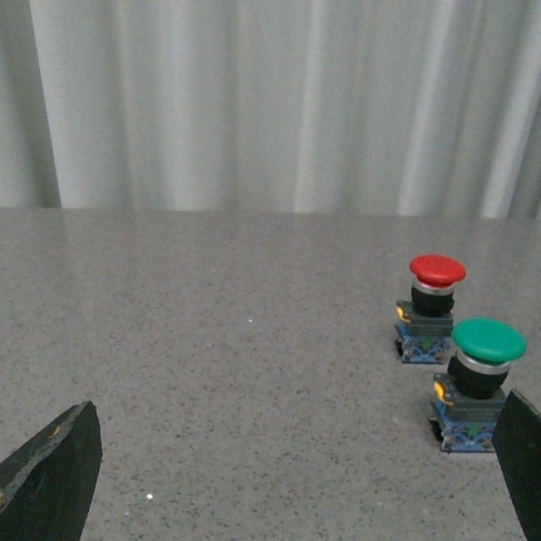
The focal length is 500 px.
the red cap physical width	1.4 inches
